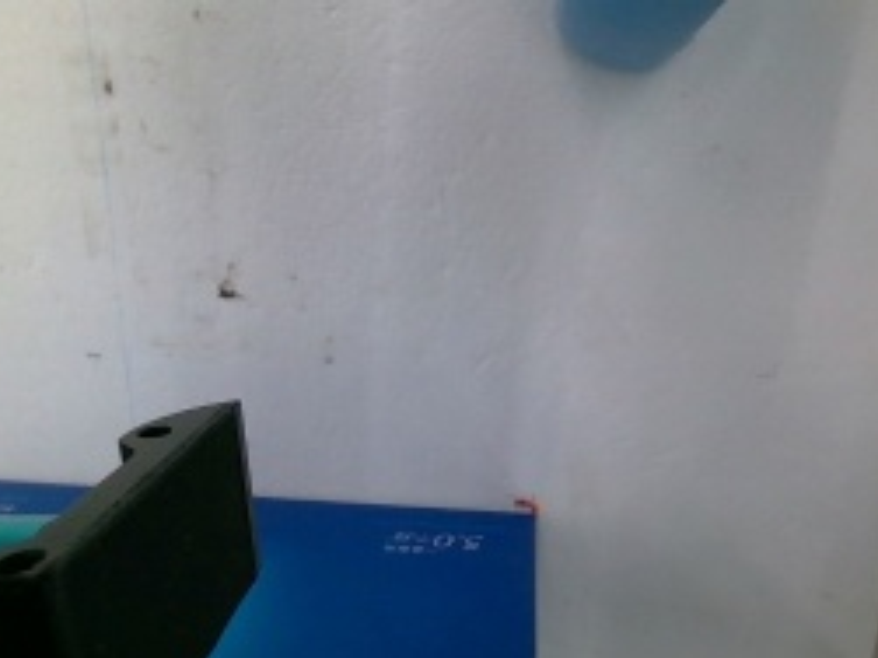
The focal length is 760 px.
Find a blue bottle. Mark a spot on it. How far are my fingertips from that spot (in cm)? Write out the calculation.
Where the fingertips would meet: at (582, 471), depth ≈ 11.4 cm
Blue bottle: at (627, 33), depth ≈ 24.5 cm
Forward = object depth - fingertip depth = 24.5 - 11.4 = 13.1 cm
Right of the fingertips ≈ 2.6 cm
Down from the fingertips ≈ -13.3 cm
Total distance = sqrt(forward^2 + right^2 + down^2) = sqrt(13.1^2 + 2.6^2 + (-13.3)^2) = 18.8 cm
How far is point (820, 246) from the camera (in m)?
0.264
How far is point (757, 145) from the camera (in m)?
0.254
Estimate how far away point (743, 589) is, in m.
0.304
